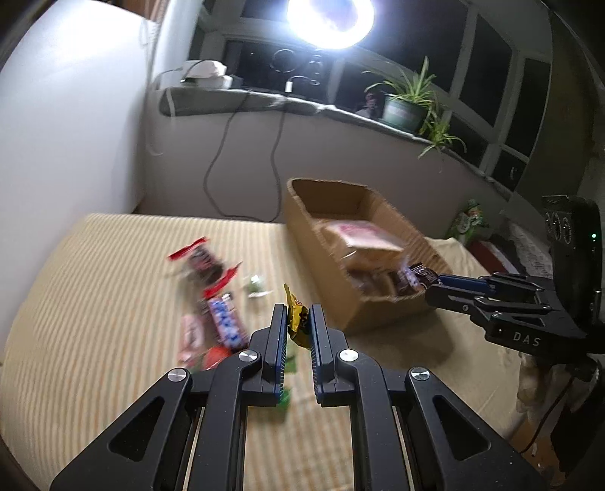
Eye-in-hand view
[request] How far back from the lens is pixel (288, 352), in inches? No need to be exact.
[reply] About 8 inches
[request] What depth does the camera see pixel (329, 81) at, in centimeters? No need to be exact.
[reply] About 107 centimeters
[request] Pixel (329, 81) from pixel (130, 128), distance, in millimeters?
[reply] About 1120 millimeters
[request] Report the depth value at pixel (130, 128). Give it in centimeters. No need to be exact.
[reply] About 39 centimeters
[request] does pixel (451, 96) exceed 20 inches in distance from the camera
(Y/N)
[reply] Y
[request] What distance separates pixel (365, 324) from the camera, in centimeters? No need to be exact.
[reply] About 22 centimeters
